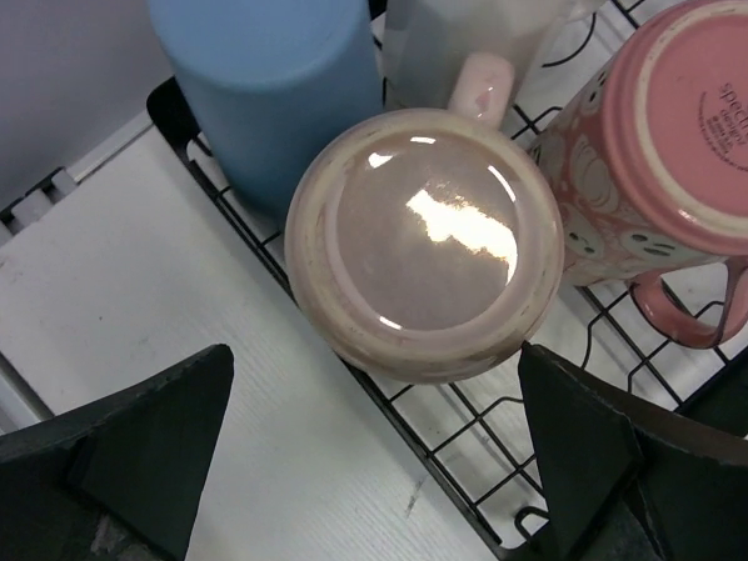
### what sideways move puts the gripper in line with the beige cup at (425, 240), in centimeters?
right: 1.6 centimeters

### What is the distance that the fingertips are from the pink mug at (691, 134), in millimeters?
121 millimeters

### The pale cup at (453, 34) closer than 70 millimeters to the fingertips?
nope

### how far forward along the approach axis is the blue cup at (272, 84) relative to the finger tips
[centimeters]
4.6 centimeters

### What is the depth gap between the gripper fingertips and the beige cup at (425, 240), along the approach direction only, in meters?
0.022 meters

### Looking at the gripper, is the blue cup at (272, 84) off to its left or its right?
left

